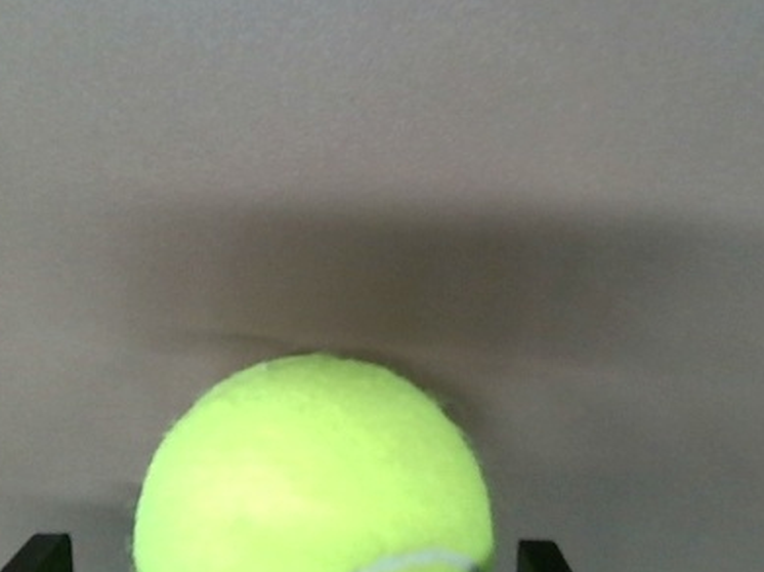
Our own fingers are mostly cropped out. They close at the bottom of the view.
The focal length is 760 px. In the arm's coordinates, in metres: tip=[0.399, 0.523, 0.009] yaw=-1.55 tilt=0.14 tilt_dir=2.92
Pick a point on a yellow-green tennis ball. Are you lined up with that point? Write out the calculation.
Yellow-green tennis ball: at (313, 530)
Where the gripper would land: (300, 555)
Error right in the image ≈ 0.007 m
Error up in the image ≈ 0.035 m
Image right, in the arm's axes = (cos(yaw), sin(yaw)) = (cos(-1.55), sin(-1.55)) = (0.021, -1.000)
Image up, in the arm's axes = (-sin(yaw), cos(yaw)) = (1.000, 0.021)
Move = error right * image right + error up * image up = 0.007 * (0.021, -1.000) + 0.035 * (1.000, 0.021) = (0.035, -0.006) m
Target = tip + move = (0.399, 0.523) + (0.035, -0.006) = (0.434, 0.517) m
Length of the move = sqrt(0.035^2 + (-0.006)^2) = 0.036 m
Lined up (within 0.02 m)? 0.036 >= 0.02, so no
